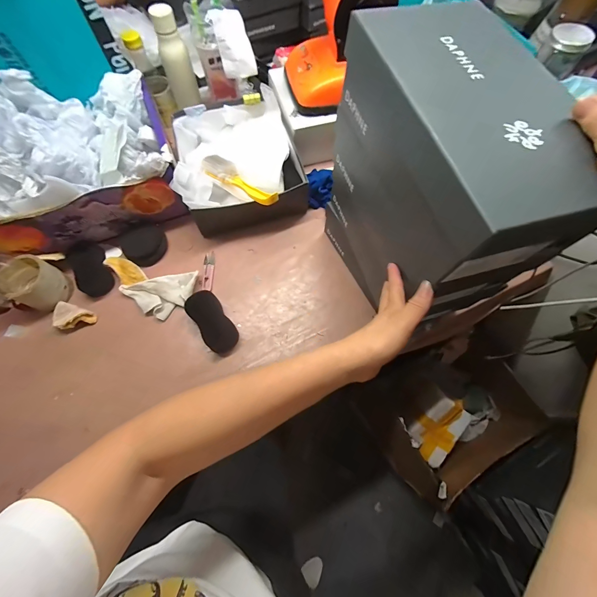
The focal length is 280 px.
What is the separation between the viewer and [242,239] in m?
0.652

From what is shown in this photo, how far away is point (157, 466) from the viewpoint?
0.230 meters

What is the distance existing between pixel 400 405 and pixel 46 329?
1054mm

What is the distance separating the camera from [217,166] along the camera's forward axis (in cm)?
60.6

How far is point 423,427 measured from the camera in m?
0.846

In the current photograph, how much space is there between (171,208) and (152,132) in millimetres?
156

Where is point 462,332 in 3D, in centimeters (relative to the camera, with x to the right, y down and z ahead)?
(37.6, 7.9, 64.5)

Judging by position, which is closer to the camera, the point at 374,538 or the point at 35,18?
the point at 35,18

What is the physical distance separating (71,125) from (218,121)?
31.3cm

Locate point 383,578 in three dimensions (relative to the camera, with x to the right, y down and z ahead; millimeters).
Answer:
(302, 993, 1001)

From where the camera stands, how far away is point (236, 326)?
1.879 ft

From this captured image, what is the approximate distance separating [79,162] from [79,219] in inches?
4.28

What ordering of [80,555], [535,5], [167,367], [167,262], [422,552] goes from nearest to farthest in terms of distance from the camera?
[80,555]
[167,367]
[167,262]
[535,5]
[422,552]

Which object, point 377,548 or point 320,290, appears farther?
point 377,548

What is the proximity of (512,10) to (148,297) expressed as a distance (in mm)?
1198

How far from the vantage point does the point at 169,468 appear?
239 mm

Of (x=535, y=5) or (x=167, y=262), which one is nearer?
(x=167, y=262)

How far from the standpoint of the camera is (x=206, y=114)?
2.333 feet

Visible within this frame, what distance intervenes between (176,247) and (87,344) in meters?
0.265

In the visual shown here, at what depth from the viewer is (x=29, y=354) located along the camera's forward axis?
0.555m

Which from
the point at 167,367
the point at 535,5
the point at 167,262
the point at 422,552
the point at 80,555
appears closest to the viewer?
the point at 80,555

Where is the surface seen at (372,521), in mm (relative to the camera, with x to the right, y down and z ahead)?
(285, 863, 1092)

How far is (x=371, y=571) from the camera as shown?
40.34 inches
